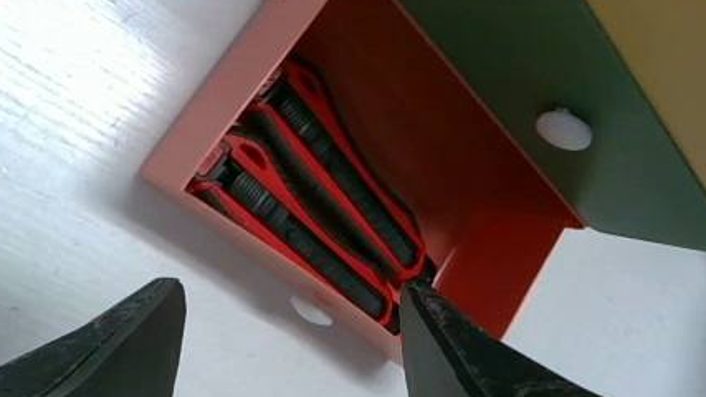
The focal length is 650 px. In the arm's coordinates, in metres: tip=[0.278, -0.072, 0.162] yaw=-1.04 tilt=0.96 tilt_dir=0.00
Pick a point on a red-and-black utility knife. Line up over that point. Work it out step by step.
Red-and-black utility knife: pixel (238, 179)
Spot straight below the gripper: (93, 234)
Offset right in the image ≈ 0.057 m
Offset up in the image ≈ 0.022 m
Image right, in the arm's axes = (cos(yaw), sin(yaw)) = (cos(-1.04), sin(-1.04)) = (0.506, -0.862)
Image up, in the arm's axes = (-sin(yaw), cos(yaw)) = (0.862, 0.506)
Move = offset right × image right + offset up × image up = 0.057 × (0.506, -0.862) + 0.022 × (0.862, 0.506) = (0.048, -0.038) m
New position = tip + move = (0.278, -0.072) + (0.048, -0.038) = (0.326, -0.110) m
Length of the move = √(0.048² + (-0.038)²) = 0.061 m
Lined up before the move (within 0.02 m)? 0.061 ≥ 0.02, so no
